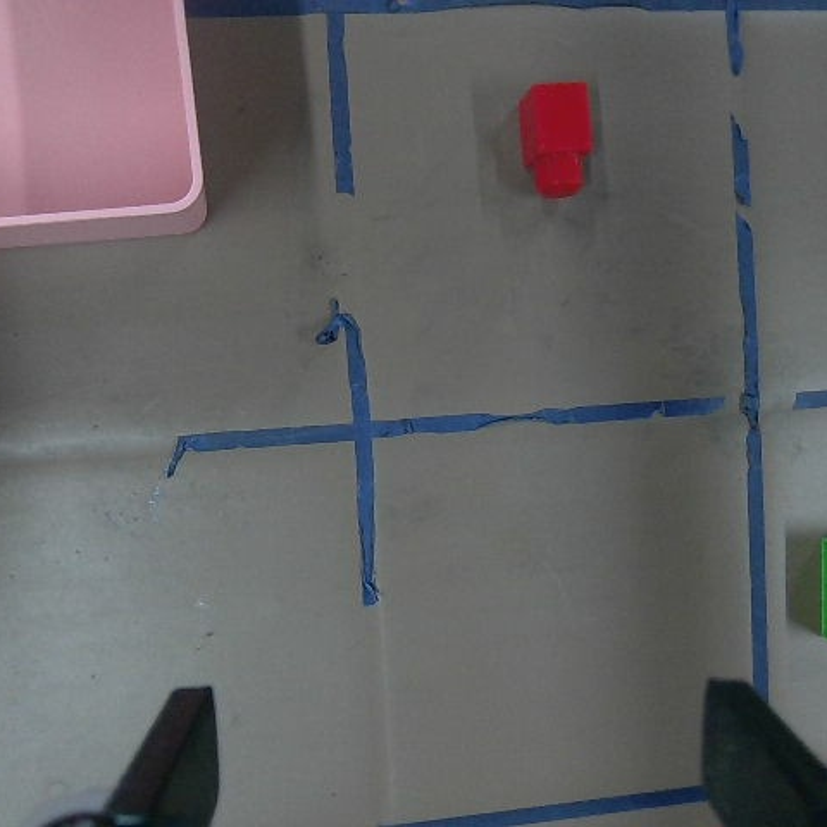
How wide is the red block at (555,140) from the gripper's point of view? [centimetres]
4.1 centimetres, roughly.
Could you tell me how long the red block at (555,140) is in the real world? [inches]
2.4 inches end to end.
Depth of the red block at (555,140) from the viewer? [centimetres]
It's 43.2 centimetres away.
